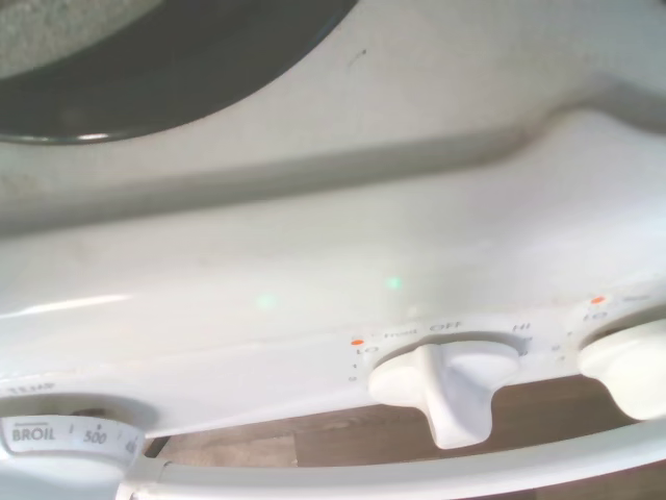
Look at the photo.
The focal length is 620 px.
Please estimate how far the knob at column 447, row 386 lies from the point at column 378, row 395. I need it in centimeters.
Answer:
Straight line: 3.4 centimetres.
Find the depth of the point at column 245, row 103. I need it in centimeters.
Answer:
The depth is 16.2 centimetres.
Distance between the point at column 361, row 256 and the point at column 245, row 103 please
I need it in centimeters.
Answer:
About 5.0 centimetres, straight-line.
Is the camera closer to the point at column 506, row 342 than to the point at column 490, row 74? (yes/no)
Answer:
No.
